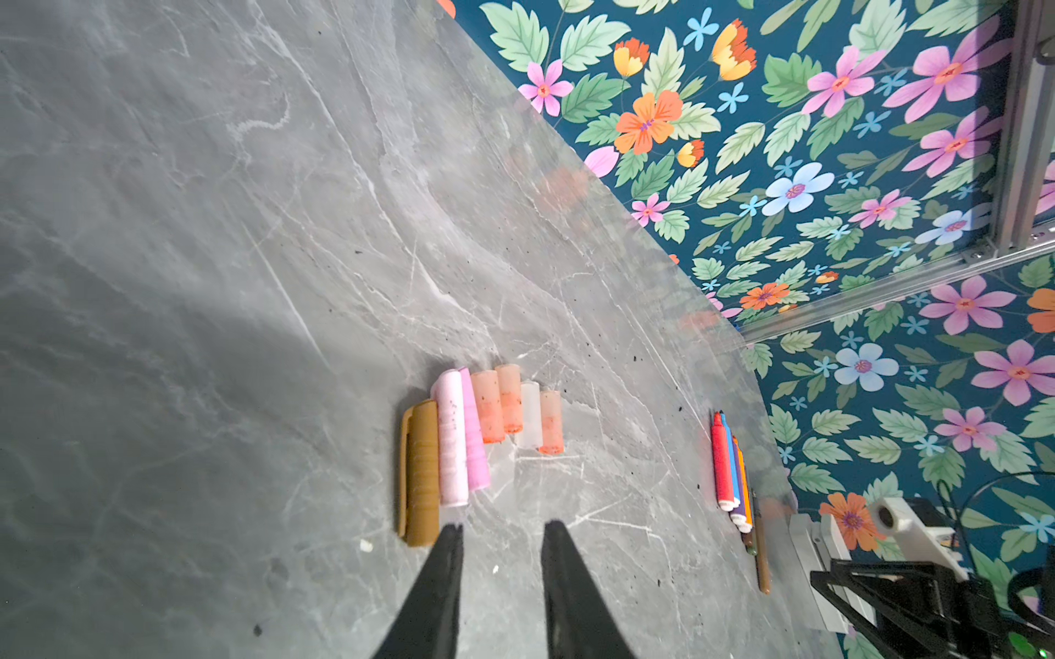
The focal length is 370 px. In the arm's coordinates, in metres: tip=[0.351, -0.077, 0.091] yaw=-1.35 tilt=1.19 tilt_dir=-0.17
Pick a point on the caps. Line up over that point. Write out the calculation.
Caps: at (485, 422)
Spot straight below the gripper: (361, 562)
Offset right in the image ≈ 0.049 m
Offset up in the image ≈ 0.061 m
Image right, in the arm's axes = (cos(yaw), sin(yaw)) = (cos(-1.35), sin(-1.35)) = (0.219, -0.976)
Image up, in the arm's axes = (-sin(yaw), cos(yaw)) = (0.976, 0.219)
Move = offset right * image right + offset up * image up = 0.049 * (0.219, -0.976) + 0.061 * (0.976, 0.219) = (0.070, -0.034) m
Target = tip + move = (0.351, -0.077) + (0.070, -0.034) = (0.421, -0.111) m
Distance to move = sqrt(0.070^2 + (-0.034)^2) = 0.078 m
Lined up before the move (within 0.02 m)? 0.078 >= 0.02, so no
